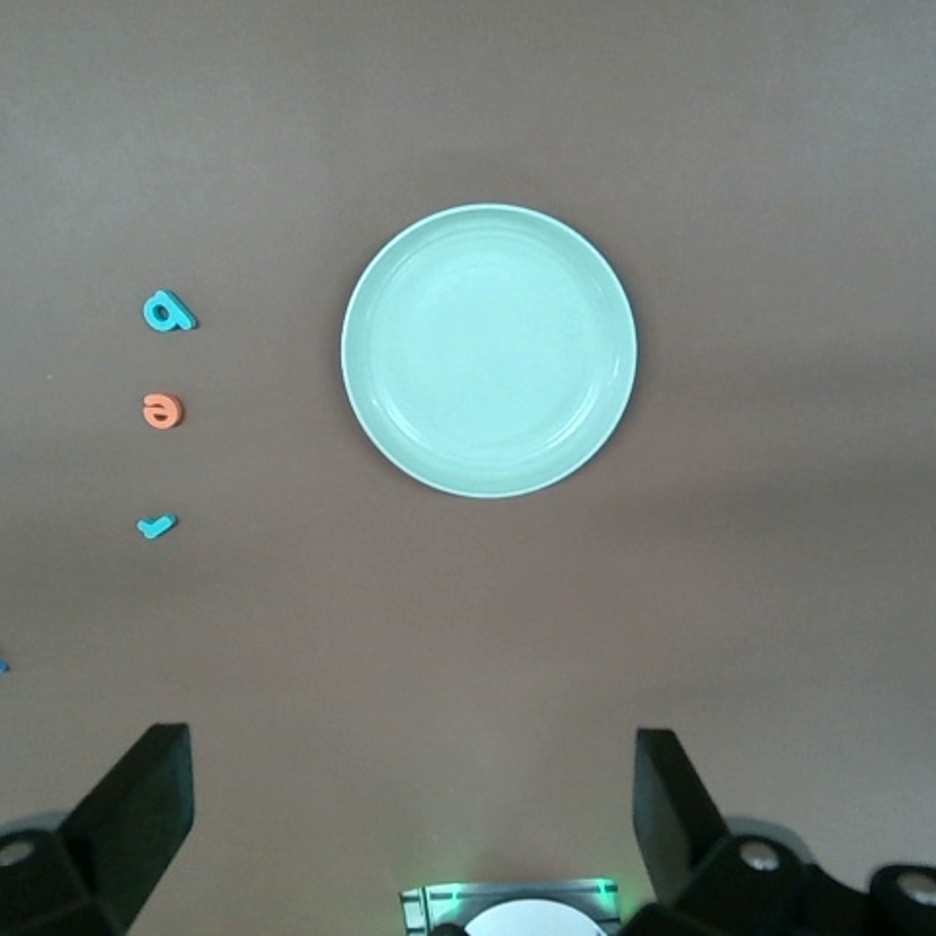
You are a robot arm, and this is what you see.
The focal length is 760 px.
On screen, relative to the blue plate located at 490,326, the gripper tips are lower.
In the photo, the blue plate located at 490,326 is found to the right of the gripper.
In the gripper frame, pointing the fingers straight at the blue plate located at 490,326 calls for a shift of 2.8 centimetres right and 11.7 centimetres up.
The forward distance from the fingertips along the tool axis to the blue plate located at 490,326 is 37.6 centimetres.
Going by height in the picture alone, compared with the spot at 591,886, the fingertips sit higher.
